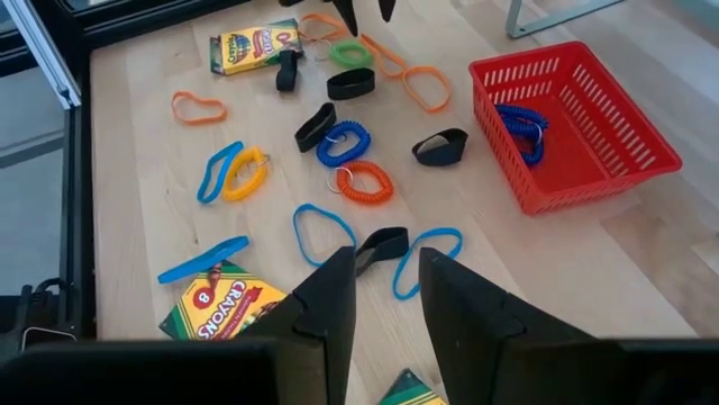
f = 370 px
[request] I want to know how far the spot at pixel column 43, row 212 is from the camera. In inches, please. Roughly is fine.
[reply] 55 inches
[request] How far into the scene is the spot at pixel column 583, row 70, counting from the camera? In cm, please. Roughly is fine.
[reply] 34 centimetres
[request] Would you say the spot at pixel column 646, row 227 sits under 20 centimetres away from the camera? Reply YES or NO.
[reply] NO
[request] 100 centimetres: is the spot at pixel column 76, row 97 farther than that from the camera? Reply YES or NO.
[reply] NO
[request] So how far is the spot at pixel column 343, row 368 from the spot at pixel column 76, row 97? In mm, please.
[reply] 518 millimetres
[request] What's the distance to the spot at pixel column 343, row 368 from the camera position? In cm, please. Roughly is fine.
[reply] 8 centimetres
